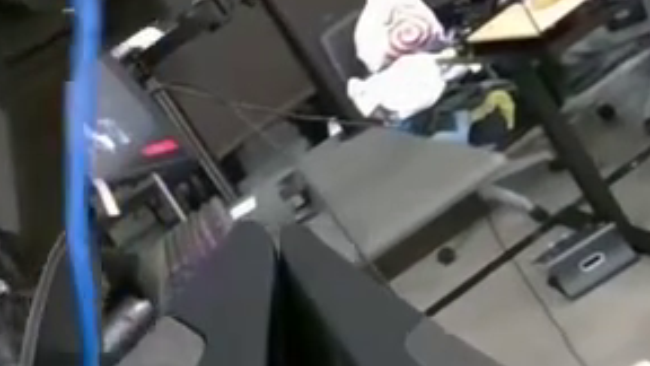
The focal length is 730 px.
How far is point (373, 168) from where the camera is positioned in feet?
3.671

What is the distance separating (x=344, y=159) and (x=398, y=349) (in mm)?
1186

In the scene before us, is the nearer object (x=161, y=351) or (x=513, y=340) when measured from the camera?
(x=161, y=351)

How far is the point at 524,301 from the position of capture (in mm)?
2519

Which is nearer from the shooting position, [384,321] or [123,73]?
[384,321]

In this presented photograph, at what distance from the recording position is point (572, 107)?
3583 millimetres

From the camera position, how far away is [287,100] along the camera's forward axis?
3323mm

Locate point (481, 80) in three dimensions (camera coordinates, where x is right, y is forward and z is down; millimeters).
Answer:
(603, 2997, -411)

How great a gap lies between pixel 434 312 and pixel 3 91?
2535mm

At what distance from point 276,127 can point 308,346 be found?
10.784ft

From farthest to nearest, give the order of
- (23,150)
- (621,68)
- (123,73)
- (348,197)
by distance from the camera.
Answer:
(621,68)
(348,197)
(123,73)
(23,150)

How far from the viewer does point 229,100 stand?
324.8 cm

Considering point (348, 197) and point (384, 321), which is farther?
point (348, 197)

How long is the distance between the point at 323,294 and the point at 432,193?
84.0 centimetres

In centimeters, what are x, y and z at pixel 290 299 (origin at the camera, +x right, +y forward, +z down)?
(-0.5, 8.8, 1.4)

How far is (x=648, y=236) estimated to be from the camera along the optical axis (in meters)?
2.414

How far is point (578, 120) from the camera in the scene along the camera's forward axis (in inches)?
139.98

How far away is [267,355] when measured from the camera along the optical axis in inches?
2.76

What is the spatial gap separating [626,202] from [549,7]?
3.137 ft

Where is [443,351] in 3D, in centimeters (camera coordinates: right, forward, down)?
(1.0, 7.0, 1.5)

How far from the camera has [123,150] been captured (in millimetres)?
1055

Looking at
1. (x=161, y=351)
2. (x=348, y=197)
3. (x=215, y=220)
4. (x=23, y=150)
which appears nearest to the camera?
(x=161, y=351)

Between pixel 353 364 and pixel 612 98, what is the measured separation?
364.9 centimetres
